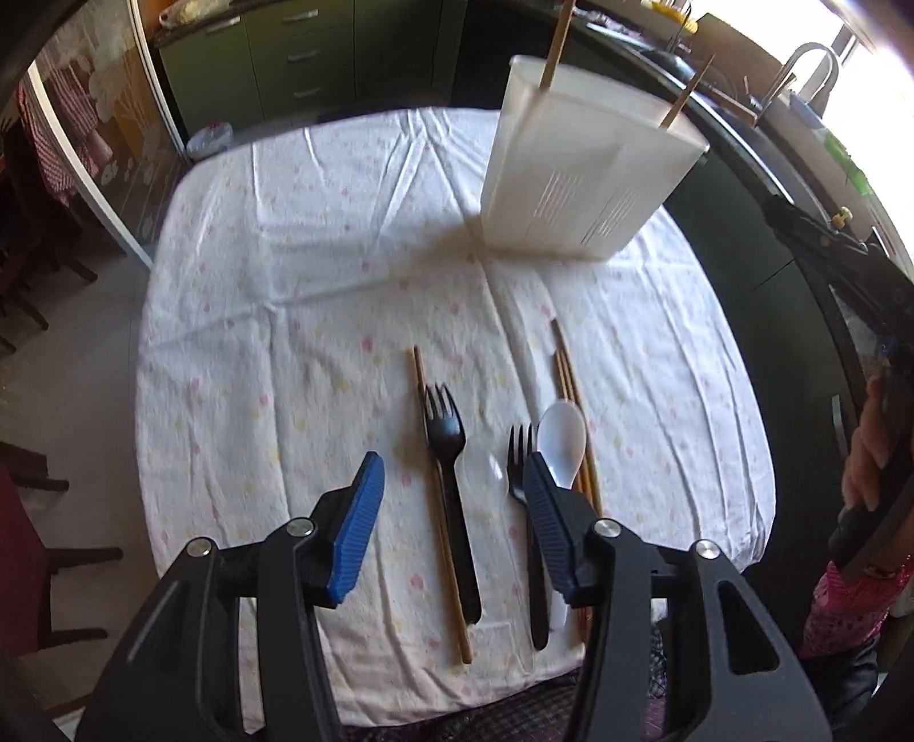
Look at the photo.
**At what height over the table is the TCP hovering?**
The drop is 10.0 cm.

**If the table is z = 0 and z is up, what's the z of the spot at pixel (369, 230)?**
Its height is 0.0 cm.

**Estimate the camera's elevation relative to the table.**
It's 23.4 cm up.

